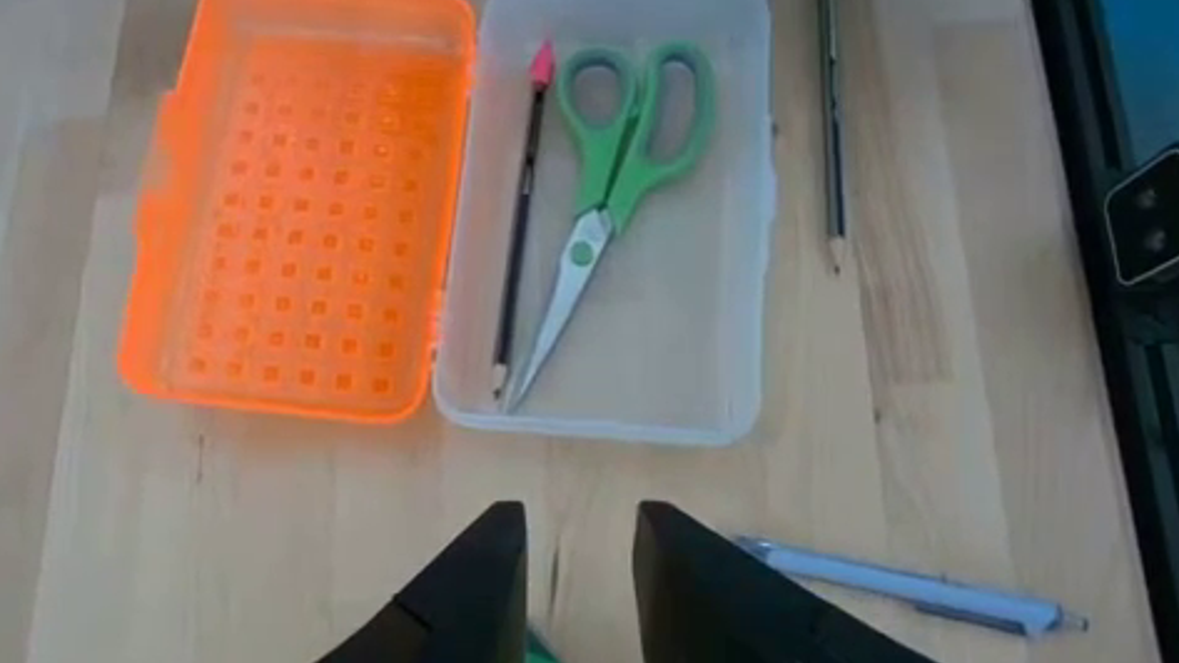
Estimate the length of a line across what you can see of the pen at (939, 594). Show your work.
Real size ~ 12.1 cm
Edges: (747, 548), (1062, 624)
Size in pixels = sqrt((1062 - 747)**2 + (624 - 548)**2) = 324 px
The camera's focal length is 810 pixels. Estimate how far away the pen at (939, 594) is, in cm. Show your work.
Depth = focal length * real size / size in pixels = 810 * 12.1 / 324 = 30.2 cm
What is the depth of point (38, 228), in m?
0.42
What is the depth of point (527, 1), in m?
0.39
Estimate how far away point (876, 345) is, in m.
0.35
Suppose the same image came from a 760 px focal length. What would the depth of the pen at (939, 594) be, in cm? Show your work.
Depth = focal length * real size / size in pixels = 760 * 12.1 / 324 = 28.4 cm
